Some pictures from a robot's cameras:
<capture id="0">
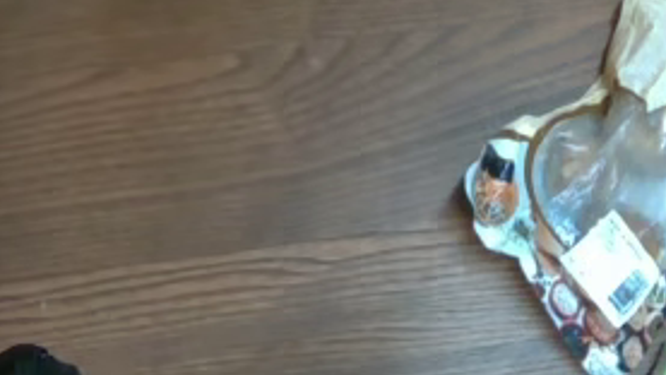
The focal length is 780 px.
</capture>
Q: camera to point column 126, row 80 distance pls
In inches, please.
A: 19.3 in
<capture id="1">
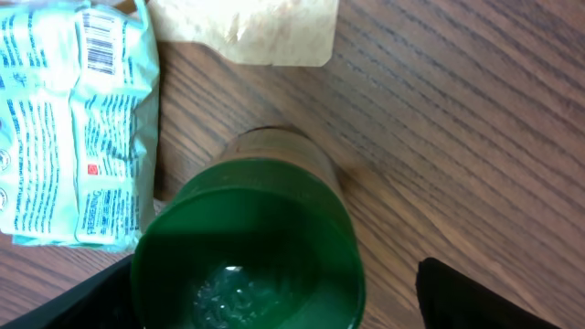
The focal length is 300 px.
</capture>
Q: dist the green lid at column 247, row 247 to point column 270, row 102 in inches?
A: 3.6 in
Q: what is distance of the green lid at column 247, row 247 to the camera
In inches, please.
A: 2.9 in
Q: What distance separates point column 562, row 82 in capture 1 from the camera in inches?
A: 5.6 in
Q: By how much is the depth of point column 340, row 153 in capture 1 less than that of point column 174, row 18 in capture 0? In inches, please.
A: 13.5 in
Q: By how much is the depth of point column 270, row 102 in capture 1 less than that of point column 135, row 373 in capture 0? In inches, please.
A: 11.7 in
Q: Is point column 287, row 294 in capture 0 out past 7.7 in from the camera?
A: Yes
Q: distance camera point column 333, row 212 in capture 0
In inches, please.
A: 17.9 in
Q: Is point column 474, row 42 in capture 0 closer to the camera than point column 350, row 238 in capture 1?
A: No
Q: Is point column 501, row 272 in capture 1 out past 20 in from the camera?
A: No
